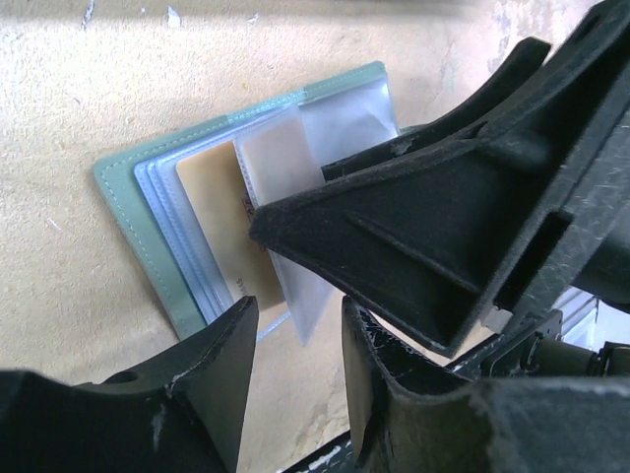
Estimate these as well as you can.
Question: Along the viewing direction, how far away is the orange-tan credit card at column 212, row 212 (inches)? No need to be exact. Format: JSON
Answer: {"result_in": 7}

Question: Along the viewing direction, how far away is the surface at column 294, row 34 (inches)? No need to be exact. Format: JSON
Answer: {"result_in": 7}

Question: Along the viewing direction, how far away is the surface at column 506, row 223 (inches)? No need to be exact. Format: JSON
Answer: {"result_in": 4}

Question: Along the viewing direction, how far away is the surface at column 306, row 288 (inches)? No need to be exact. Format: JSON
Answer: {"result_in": 7}

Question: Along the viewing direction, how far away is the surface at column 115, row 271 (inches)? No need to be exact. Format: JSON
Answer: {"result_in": 6}

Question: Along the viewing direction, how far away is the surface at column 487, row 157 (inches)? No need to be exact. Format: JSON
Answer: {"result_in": 4}

